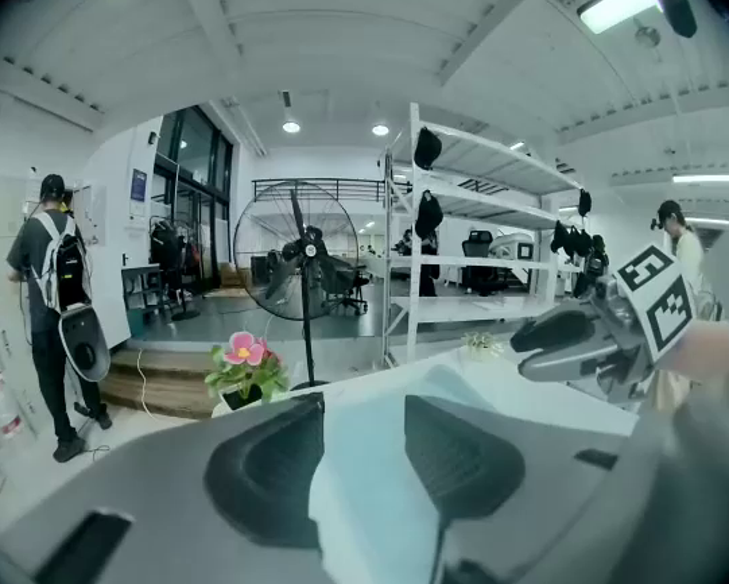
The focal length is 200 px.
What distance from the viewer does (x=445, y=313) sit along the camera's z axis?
52.53 inches

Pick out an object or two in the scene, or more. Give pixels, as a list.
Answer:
- towel (372, 499)

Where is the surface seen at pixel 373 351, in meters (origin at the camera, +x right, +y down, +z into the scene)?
(0.090, 0.567, 1.889)

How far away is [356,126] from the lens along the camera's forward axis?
542.8 cm

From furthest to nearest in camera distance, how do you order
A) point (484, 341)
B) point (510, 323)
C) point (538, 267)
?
point (510, 323) → point (538, 267) → point (484, 341)

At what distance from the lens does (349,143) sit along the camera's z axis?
20.471 feet

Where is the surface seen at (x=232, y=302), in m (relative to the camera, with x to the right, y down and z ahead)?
(-2.285, 0.174, 3.157)

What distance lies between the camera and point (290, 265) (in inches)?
41.48

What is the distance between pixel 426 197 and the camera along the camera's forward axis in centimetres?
107.1

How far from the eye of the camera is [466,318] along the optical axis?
50.85 inches

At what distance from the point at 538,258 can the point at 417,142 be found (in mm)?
2144

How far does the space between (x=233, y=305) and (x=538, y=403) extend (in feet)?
11.87

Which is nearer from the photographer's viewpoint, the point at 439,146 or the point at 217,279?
the point at 439,146

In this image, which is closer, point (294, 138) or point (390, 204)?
point (390, 204)

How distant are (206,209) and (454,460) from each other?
20.056ft

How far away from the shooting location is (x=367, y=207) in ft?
22.54

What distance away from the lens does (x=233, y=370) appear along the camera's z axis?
243mm

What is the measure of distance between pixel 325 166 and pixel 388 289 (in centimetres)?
651.7
